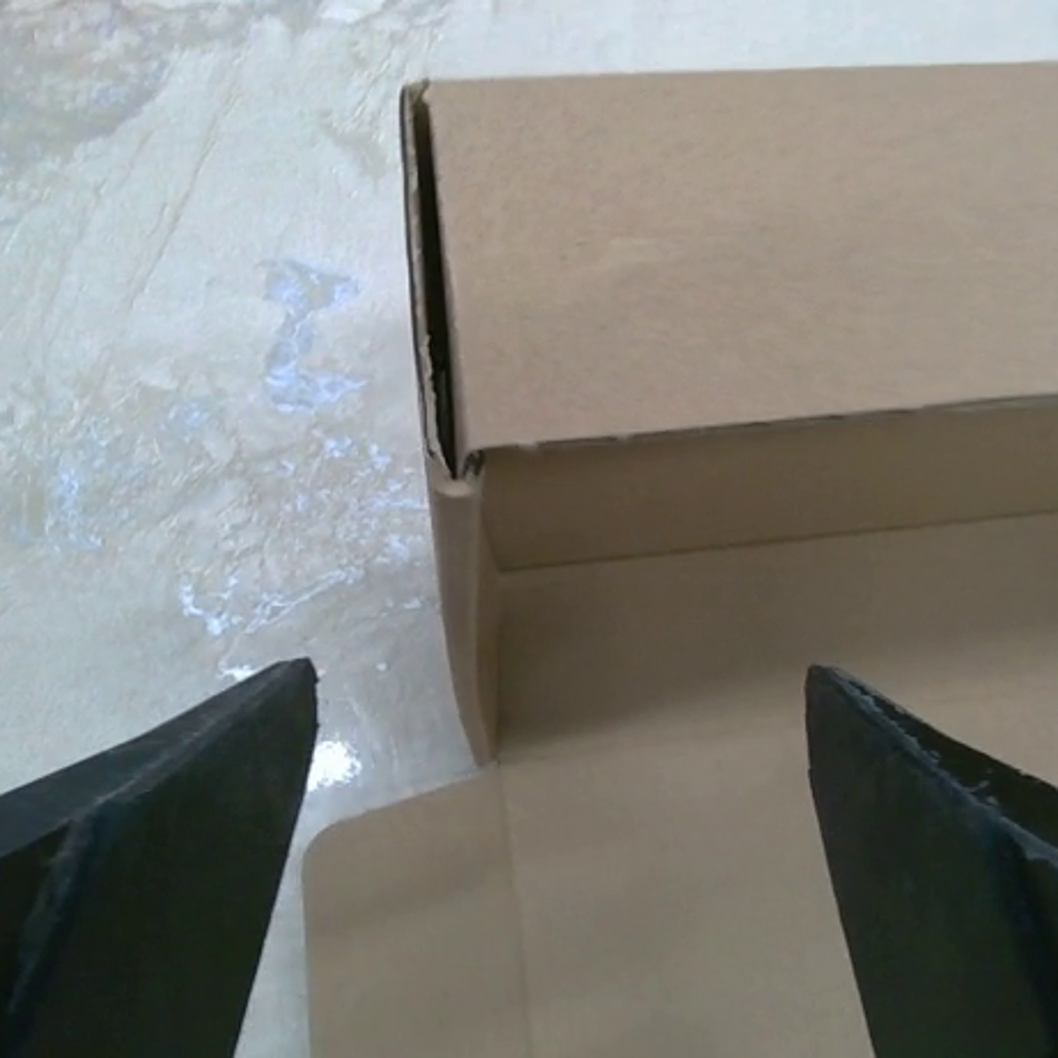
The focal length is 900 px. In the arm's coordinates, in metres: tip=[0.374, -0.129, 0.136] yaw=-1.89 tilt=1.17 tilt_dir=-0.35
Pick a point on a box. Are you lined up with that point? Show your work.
Box: pixel (909, 379)
Going straight down, the gripper lands at: (539, 752)
Gap right in the image ≈ 0.040 m
Gap up in the image ≈ 0.027 m
Image right, in the arm's axes = (cos(yaw), sin(yaw)) = (cos(-1.89), sin(-1.89)) = (-0.314, -0.949)
Image up, in the arm's axes = (-sin(yaw), cos(yaw)) = (0.949, -0.314)
Move = gap right × image right + gap up × image up = 0.040 × (-0.314, -0.949) + 0.027 × (0.949, -0.314) = (0.013, -0.046) m
New position = tip + move = (0.374, -0.129) + (0.013, -0.046) = (0.387, -0.175) m
Length of the move = √(0.013² + (-0.046)²) = 0.048 m
Lined up (within 0.02 m)? 0.048 ≥ 0.02, so no
